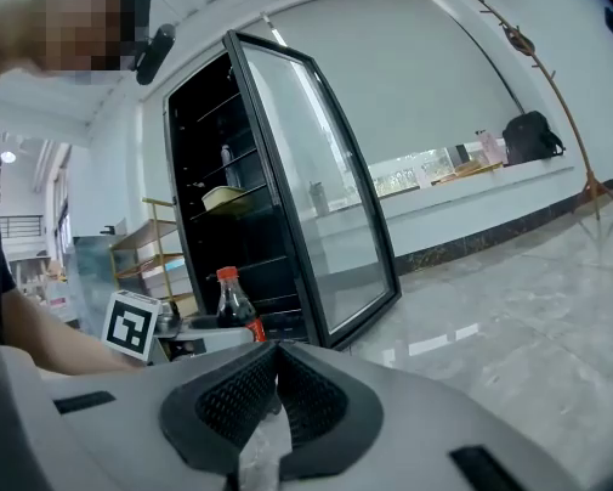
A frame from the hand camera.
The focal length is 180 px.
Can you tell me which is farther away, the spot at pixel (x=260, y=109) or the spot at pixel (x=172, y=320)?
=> Measured from the camera, the farther of the spot at pixel (x=260, y=109) and the spot at pixel (x=172, y=320) is the spot at pixel (x=260, y=109).
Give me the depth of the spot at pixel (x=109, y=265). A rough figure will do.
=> The estimated depth of the spot at pixel (x=109, y=265) from the camera is 94 cm.
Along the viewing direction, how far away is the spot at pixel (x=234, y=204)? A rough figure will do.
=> The range from the camera to the spot at pixel (x=234, y=204) is 54 cm.
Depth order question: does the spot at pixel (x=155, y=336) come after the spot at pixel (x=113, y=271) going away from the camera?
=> no
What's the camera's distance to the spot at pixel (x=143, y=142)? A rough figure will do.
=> Looking through the camera, the spot at pixel (x=143, y=142) is about 136 cm away.
